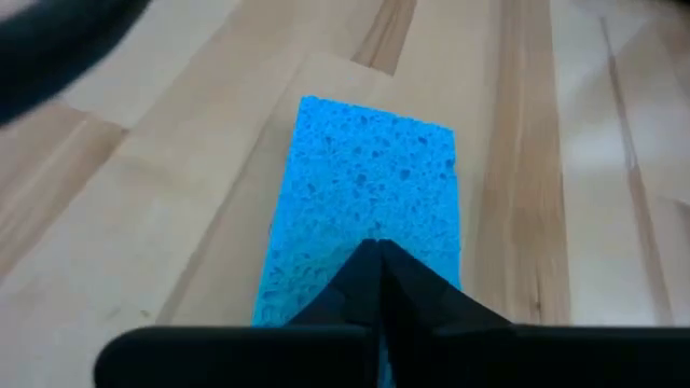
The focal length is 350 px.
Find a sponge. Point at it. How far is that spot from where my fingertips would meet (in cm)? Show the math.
Where the fingertips would meet: at (379, 258), depth: about 11.0 cm
Sponge: at (367, 184), depth: about 12.2 cm
Ahead = object depth - fingertip depth = 12.2 - 11.0 = 1.2 cm
Right of the fingertips: about -0.3 cm
Down from the fingertips: about -2.3 cm
Total distance = sqrt(ahead^2 + right^2 + down^2) = sqrt(1.2^2 + (-0.3)^2 + (-2.3)^2) = 2.6 cm
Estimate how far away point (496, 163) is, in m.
0.158
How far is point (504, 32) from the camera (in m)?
0.215
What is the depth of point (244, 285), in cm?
11.0
